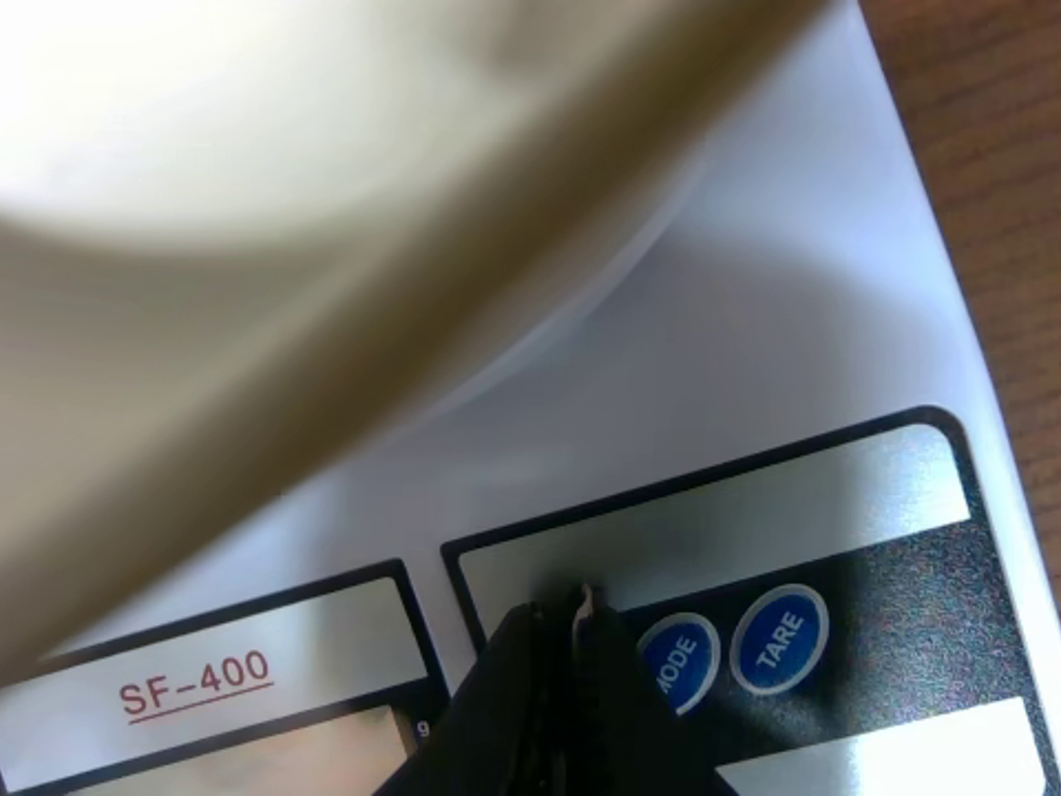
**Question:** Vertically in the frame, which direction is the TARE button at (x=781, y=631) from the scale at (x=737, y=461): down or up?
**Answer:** Down.

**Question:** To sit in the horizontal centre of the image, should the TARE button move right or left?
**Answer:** Left.

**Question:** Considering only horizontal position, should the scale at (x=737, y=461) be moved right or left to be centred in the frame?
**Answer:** Left.

